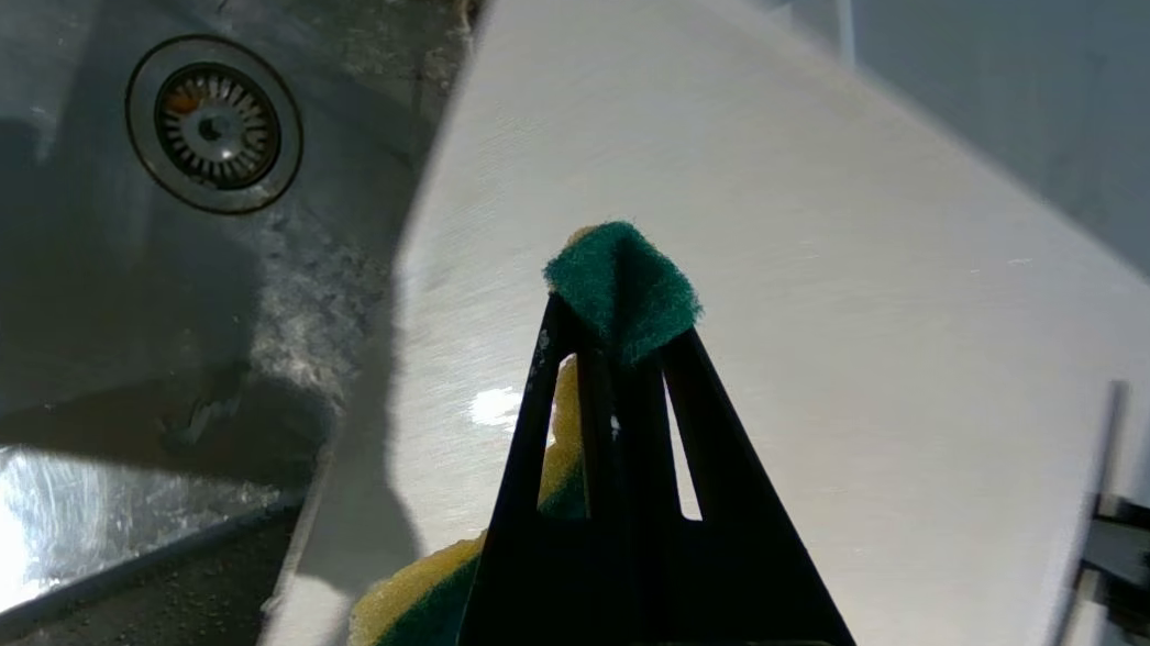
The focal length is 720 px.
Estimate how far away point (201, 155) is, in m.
0.48
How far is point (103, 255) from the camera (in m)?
0.44
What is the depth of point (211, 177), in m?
0.48
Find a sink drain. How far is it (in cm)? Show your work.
Position in the image: (213, 120)
Opposite edges: (128, 124), (299, 124)
Span in pixels = 299 - 128 = 171 px
Real span: about 11.5 cm
Depth = focal length * real span / span in pixels = 720 * 11.5 / 171 = 48.4 cm
